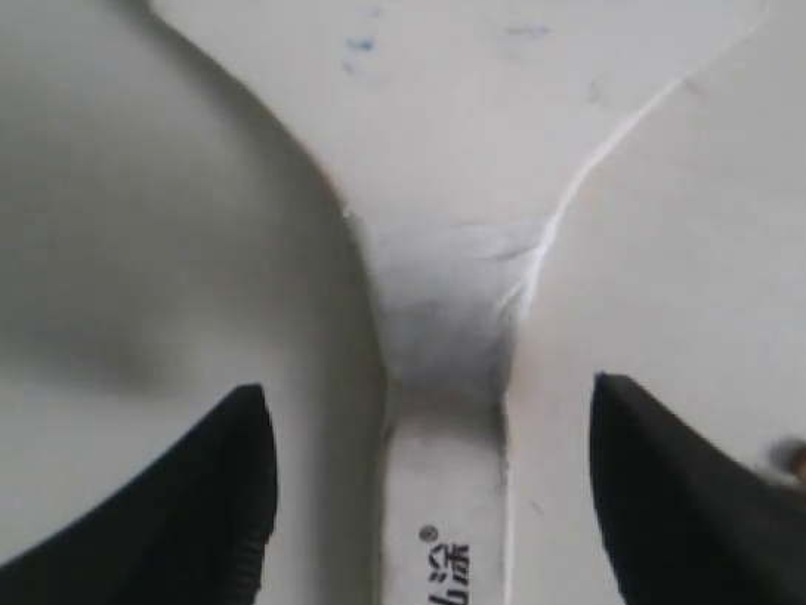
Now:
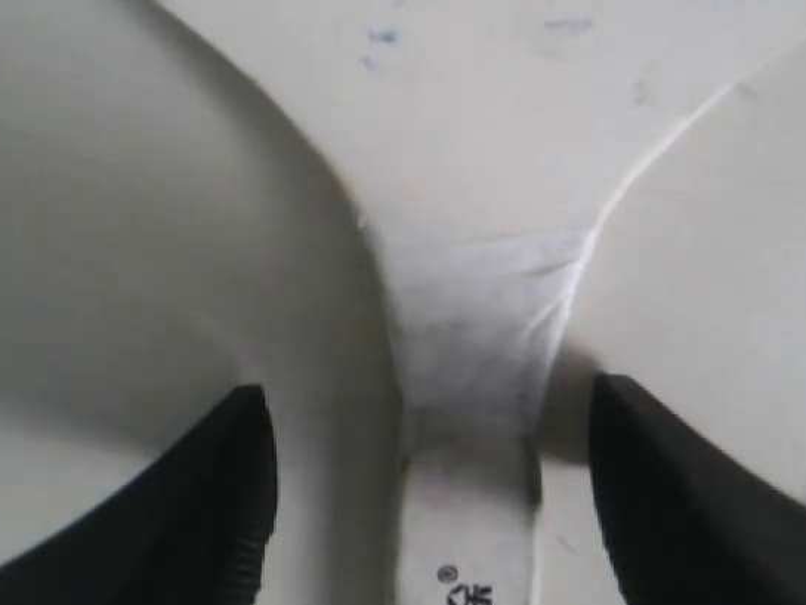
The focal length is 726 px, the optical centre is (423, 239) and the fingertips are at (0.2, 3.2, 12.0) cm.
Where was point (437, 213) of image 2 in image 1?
[410, 204]
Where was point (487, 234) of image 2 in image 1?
[458, 222]
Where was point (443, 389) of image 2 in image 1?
[422, 363]
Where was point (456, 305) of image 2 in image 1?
[432, 286]
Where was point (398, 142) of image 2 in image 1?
[374, 140]
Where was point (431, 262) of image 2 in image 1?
[409, 248]
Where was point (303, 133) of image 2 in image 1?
[290, 134]
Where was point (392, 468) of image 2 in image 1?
[378, 437]
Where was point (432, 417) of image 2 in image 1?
[413, 390]
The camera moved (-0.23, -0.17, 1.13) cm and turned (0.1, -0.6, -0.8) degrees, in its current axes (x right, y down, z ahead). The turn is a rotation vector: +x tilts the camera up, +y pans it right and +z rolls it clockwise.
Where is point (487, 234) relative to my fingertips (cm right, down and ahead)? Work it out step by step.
Match in image 1: (458, 222)
Lens distortion: small
Corrected for the turn = (458, 222) rotated by (-0.1, 0.6, 0.8) degrees = (466, 224)
Disparity in x = 466 - 487 = -21 px
Pixels from centre = 466 - 423 = 43 px
Depth = (focal length · move right - pixels from centre · move ahead) / disparity = (726 · (-0.23) - 43 · 1.13) / (-21) = (-166.98 - 48.59) / (-21) = -215.57 / (-21) = 10.3 cm
Right of the camera = (x - centre x) · depth / focal length = (487 - 423) · 10.3 / 726 = 0.9 cm
Down from the camera = (y - centre y) · depth / focal length = (234 - 239) · 10.3 / 726 = -0.1 cm
Offset = (right, down, depth) - fingertips = (0.9, -0.1, 10.3) - (0.2, 3.2, 12.0) = (0.7, -3.3, -1.7) cm
Between the fingers? no
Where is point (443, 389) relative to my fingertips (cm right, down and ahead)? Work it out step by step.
Match in image 1: (422, 363)
Lens distortion: small
Corrected for the turn = (422, 363) rotated by (-0.1, 0.6, 0.8) degrees = (428, 364)
Disparity in y = 364 - 389 = -25 px
Pixels from centre = 364 - 239 = 125 px
Depth = (focal length · move down - pixels from centre · move ahead) / disparity = (726 · (-0.17) - 125 · 1.13) / (-25) = (-123.42 - 141.25) / (-25) = -264.67 / (-25) = 10.6 cm
Right of the camera = (x - centre x) · depth / focal length = (443 - 423) · 10.6 / 726 = 0.3 cm
Down from the camera = (y - centre y) · depth / focal length = (389 - 239) · 10.6 / 726 = 2.2 cm
Offset = (right, down, depth) - fingertips = (0.3, 2.2, 10.6) - (0.2, 3.2, 12.0) = (0.1, -1.0, -1.4) cm
Between the fingers? maybe
